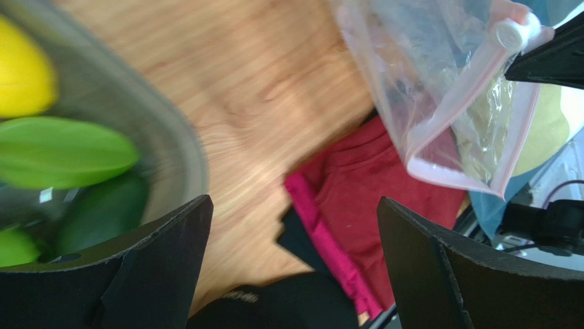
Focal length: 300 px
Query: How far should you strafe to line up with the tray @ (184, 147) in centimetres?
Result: 9.1 left
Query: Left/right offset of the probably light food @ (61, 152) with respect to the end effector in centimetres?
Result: 18.2 left
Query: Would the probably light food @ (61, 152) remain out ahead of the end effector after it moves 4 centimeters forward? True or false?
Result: true
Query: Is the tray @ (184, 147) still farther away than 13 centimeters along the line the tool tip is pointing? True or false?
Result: false
